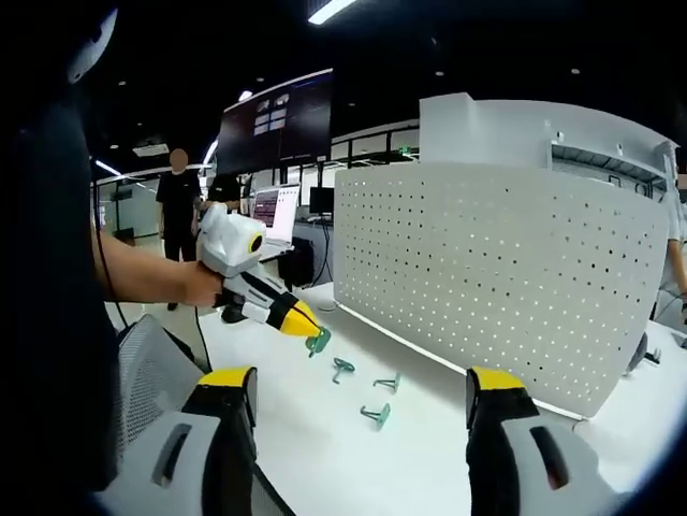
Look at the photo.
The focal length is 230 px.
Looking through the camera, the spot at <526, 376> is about 26.7 cm away.
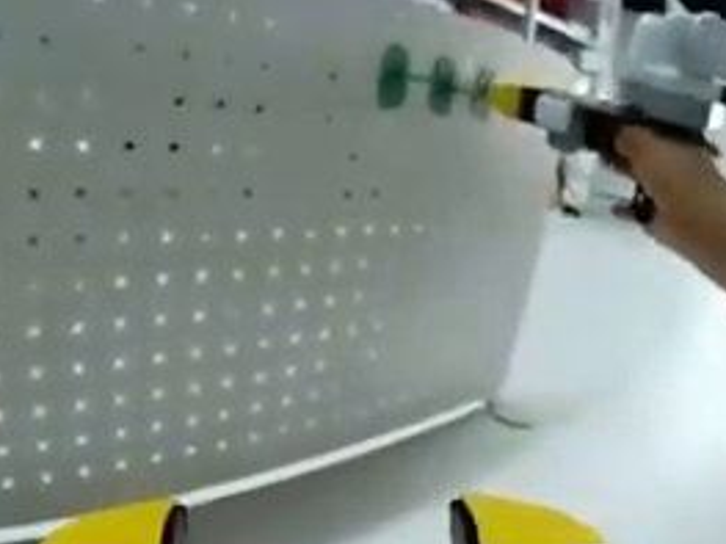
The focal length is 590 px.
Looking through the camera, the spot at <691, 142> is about 32.7 cm away.
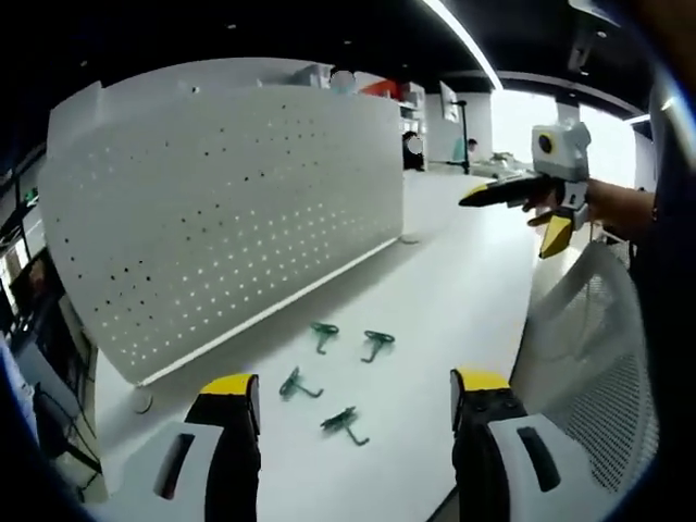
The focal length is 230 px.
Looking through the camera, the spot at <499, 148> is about 384.1 cm away.
